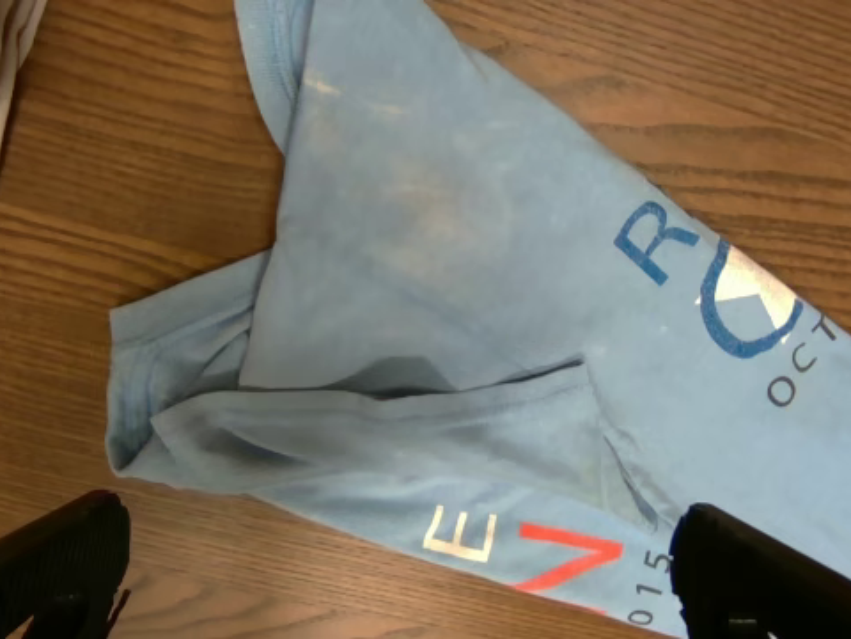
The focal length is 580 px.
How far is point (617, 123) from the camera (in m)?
0.26
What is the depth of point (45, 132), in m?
0.24
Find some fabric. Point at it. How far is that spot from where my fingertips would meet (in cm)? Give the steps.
Where the fingertips would meet: pixel (398, 524), depth ≈ 9.5 cm
Fabric: pixel (495, 290), depth ≈ 26.3 cm
Forward = object depth - fingertip depth = 26.3 - 9.5 = 16.8 cm
Right of the fingertips ≈ 4.2 cm
Down from the fingertips ≈ -4.8 cm
Straight-line distance = √(forward² + right² + down²) = √(16.8² + 4.2² + (-4.8)²) = 18.0 cm
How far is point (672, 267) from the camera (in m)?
0.27
